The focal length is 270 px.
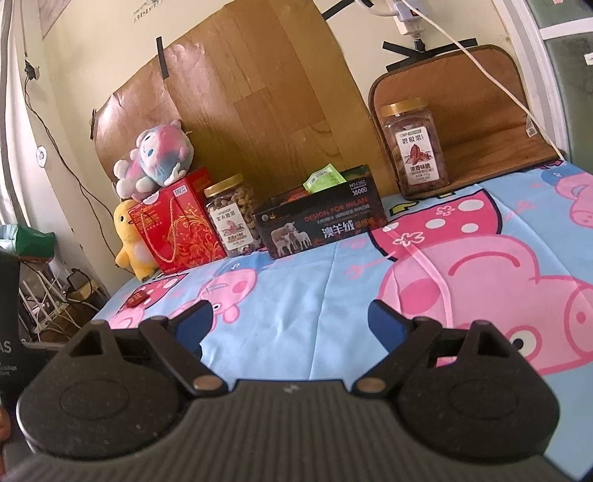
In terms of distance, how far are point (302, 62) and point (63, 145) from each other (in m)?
0.822

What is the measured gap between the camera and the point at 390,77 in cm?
44.9

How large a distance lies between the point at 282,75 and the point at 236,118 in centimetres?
14.1

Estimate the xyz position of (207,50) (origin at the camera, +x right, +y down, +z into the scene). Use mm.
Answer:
(-182, -421, 500)

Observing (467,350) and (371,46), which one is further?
(371,46)

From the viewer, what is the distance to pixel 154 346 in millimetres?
69

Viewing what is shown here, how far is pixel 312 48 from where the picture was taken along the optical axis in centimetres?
46.3

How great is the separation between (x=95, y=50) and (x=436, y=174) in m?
0.972

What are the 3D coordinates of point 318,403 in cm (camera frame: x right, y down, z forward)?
(0.6, 3.5, 5.0)

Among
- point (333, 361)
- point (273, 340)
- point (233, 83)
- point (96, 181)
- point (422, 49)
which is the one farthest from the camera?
point (96, 181)

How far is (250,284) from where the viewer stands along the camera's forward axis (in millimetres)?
399

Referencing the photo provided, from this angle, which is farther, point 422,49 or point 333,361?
point 422,49

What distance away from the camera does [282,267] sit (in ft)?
1.348

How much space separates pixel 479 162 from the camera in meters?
0.433

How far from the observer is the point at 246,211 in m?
0.522

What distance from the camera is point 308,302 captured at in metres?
0.300

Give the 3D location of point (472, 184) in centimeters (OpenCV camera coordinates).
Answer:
(29.7, -8.5, 37.0)

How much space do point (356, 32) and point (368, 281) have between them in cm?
48.4

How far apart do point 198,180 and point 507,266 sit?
1.803 ft

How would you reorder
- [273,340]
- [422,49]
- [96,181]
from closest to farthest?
1. [273,340]
2. [422,49]
3. [96,181]

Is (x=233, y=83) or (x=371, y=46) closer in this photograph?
(x=371, y=46)

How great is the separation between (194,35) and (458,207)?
0.644 m

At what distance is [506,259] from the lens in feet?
0.674
